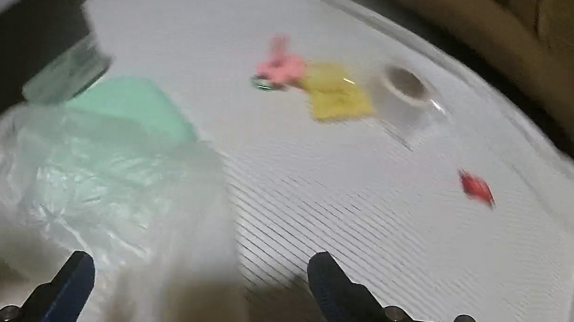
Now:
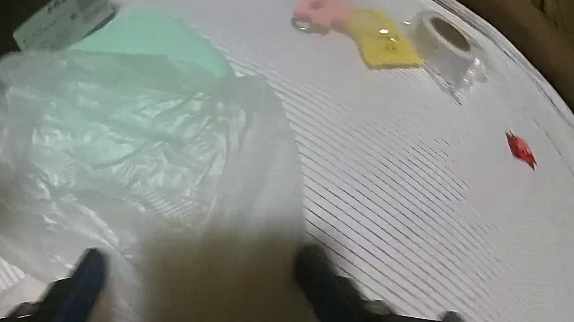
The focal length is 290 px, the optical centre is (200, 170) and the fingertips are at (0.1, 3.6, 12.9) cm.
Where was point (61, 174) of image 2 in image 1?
[56, 203]
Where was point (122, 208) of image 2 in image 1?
[98, 232]
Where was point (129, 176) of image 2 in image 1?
[104, 209]
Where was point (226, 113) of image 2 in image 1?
[178, 169]
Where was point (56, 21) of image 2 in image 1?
[57, 77]
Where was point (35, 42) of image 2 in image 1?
[40, 95]
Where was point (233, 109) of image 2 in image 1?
[183, 167]
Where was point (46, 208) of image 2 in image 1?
[43, 227]
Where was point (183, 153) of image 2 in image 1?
[143, 196]
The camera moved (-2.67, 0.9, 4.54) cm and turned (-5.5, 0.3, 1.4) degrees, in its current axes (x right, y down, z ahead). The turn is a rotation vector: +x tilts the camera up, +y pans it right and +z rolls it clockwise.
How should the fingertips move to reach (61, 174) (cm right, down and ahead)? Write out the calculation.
Same point in image 1: (56, 203)
Lens distortion: too large to triangulate
Depth by eye ~ 14.1 cm
Right of the camera ~ -7.4 cm
Down from the camera ~ 0.2 cm
From the fingertips = (right, down, depth) - fingertips = (-7.4, 0.2, 14.1) - (0.1, 3.6, 12.9) = (-7.5, -3.4, 1.2) cm
Between the fingers? no
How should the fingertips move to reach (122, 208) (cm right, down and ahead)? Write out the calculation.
Same point in image 1: (98, 232)
Lens distortion: too large to triangulate
Depth by eye ~ 13.7 cm
Right of the camera ~ -3.8 cm
Down from the camera ~ 1.9 cm
From the fingertips = (right, down, depth) - fingertips = (-3.8, 1.9, 13.7) - (0.1, 3.6, 12.9) = (-3.9, -1.7, 0.8) cm
Between the fingers? maybe
